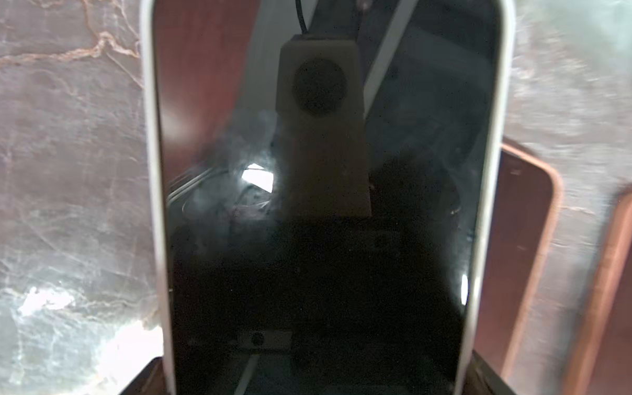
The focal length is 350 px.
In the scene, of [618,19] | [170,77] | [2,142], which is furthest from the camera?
[618,19]

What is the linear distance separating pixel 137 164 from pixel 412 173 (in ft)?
0.349

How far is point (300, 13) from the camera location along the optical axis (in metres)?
0.066

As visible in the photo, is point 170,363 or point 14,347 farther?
point 14,347

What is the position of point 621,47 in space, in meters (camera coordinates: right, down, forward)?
(0.175, -0.081, 0.197)

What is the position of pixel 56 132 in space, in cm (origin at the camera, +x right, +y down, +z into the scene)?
(-9.4, -2.2, 12.5)

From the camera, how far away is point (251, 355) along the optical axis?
8.4cm

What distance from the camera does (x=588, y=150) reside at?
0.198 meters

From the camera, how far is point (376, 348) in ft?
0.274

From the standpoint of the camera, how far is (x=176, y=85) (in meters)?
0.070

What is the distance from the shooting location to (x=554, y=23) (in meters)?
0.182

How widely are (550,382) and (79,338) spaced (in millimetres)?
237

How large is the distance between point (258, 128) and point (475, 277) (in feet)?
0.189

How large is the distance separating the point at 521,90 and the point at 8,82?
0.223m

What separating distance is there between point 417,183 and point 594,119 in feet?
0.608

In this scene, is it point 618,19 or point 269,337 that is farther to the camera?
point 618,19

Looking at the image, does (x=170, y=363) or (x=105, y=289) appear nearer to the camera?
(x=170, y=363)

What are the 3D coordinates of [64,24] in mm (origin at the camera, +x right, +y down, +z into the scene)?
(-90, -58, 121)

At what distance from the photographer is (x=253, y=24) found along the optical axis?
67 mm

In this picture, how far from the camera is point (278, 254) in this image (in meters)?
0.079

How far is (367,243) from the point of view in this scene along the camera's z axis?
0.079m

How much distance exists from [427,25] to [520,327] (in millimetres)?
173

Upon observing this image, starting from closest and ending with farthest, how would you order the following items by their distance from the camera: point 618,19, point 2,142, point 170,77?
1. point 170,77
2. point 2,142
3. point 618,19
